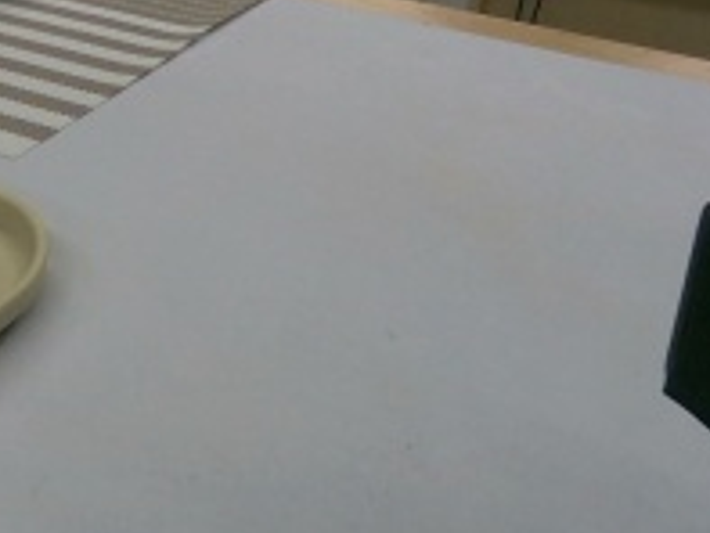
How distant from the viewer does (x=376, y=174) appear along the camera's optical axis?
281mm

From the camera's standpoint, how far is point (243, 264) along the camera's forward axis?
22.8 centimetres

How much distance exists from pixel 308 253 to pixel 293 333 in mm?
37

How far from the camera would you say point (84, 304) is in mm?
205

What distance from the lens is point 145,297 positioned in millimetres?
210

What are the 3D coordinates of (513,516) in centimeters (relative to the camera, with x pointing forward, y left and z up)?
(16.9, -3.2, -5.1)

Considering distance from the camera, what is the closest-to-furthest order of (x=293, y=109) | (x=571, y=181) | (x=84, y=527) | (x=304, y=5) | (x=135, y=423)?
(x=84, y=527) < (x=135, y=423) < (x=571, y=181) < (x=293, y=109) < (x=304, y=5)

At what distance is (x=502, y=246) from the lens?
25.3 cm

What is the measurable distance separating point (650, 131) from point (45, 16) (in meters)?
0.280

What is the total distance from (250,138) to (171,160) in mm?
34

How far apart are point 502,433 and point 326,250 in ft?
0.262

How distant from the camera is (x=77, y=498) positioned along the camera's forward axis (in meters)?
0.156

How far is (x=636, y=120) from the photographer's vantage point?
0.341 m

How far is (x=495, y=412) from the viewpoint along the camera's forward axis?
193 mm

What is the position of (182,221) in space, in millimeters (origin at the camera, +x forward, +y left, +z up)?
(242, 55, 14)

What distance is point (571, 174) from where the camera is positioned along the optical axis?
0.296 meters

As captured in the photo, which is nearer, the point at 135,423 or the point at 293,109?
the point at 135,423

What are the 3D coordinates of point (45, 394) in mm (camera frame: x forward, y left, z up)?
(177, 73, -30)

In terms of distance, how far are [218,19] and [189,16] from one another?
0.049 ft

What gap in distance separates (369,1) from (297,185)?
0.244 meters

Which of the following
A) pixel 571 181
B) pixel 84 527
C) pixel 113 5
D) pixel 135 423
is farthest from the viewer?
pixel 113 5

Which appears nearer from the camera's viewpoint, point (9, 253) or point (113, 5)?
point (9, 253)

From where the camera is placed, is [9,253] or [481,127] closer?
[9,253]
